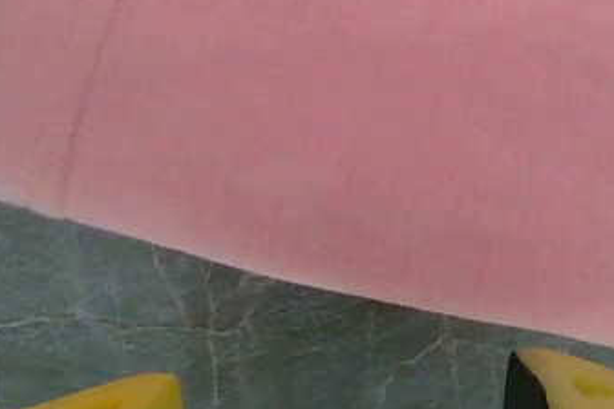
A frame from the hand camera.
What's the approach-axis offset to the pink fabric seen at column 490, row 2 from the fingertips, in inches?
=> Approximately 2.6 inches.
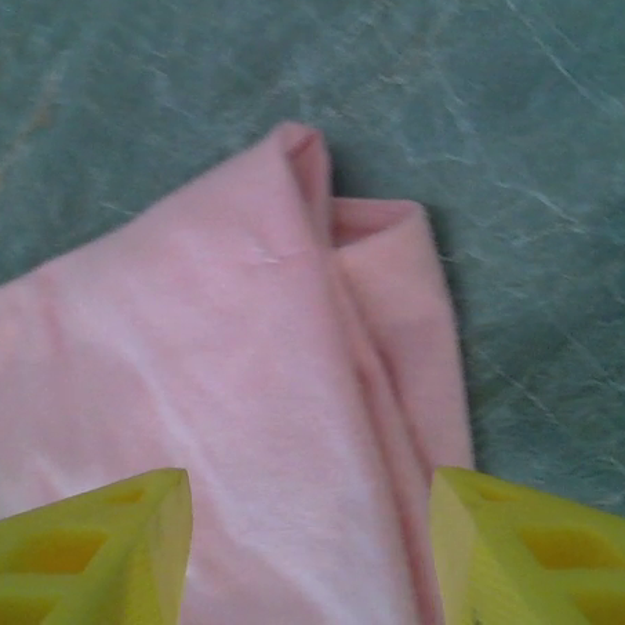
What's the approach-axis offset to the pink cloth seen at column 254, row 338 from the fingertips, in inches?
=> Approximately 2.4 inches.
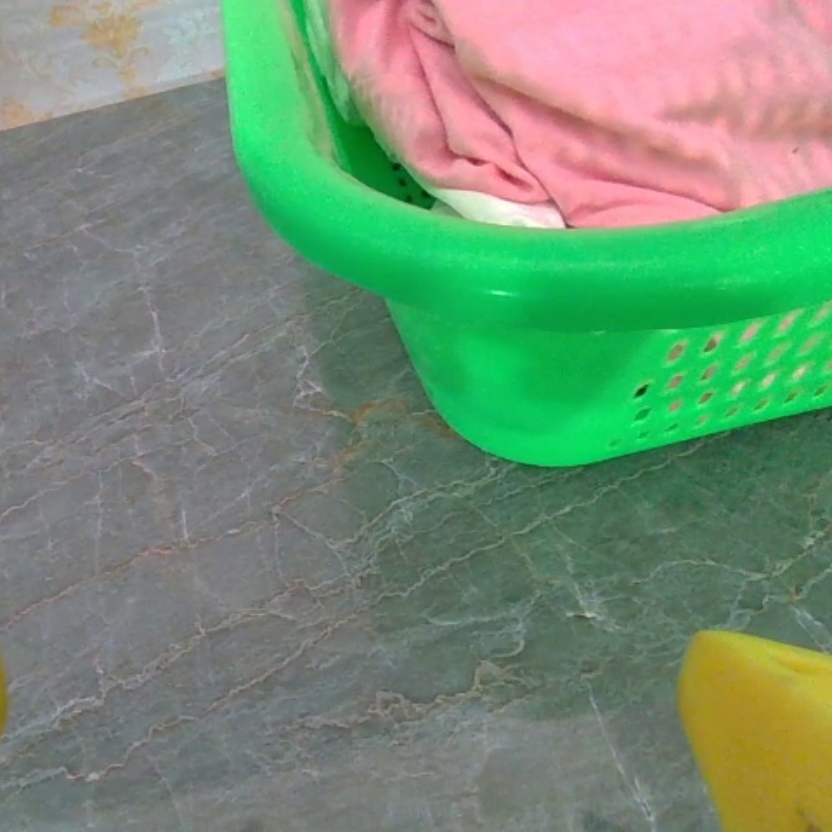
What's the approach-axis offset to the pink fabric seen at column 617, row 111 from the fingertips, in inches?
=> Approximately 5.5 inches.
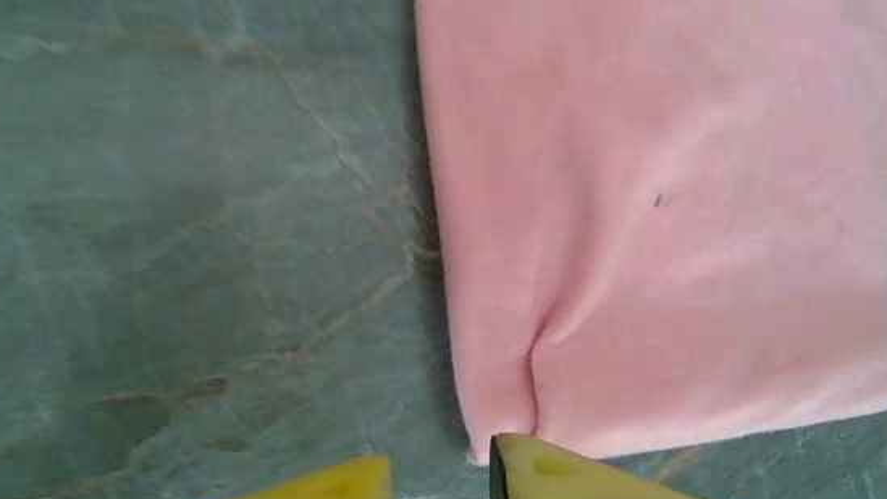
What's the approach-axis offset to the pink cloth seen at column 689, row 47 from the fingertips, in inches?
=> Approximately 4.9 inches.
